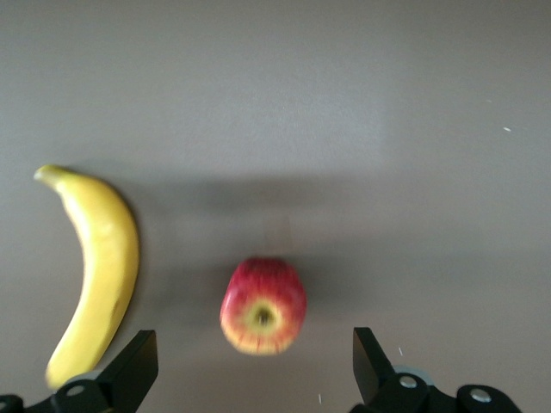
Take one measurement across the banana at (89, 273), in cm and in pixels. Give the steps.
Actual span ≈ 17.0 cm
Opposite edges: (84, 174), (95, 366)
Span in the image = sqrt((95 - 84)^2 + (366 - 174)^2) = 192 px
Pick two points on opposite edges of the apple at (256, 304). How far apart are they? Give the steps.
Actual span ≈ 6.2 cm
Opposite edges: (225, 293), (303, 320)
Span in the image = sqrt((303 - 225)^2 + (320 - 293)^2) = 83 px
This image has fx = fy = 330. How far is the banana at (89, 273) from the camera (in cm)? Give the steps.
Depth = focal length * actual span / span in the image = 330 * 17.0 / 192 = 29.2 cm
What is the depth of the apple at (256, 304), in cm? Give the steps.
Depth = focal length * actual span / span in the image = 330 * 6.2 / 83 = 24.7 cm
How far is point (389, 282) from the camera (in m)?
0.303
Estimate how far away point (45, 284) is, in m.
0.299
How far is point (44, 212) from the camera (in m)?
0.288
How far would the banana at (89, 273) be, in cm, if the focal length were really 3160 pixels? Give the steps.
Depth = focal length * actual span / span in the image = 3160 * 17.0 / 192 = 279.8 cm
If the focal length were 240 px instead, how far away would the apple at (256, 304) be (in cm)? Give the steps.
Depth = focal length * actual span / span in the image = 240 * 6.2 / 83 = 17.9 cm
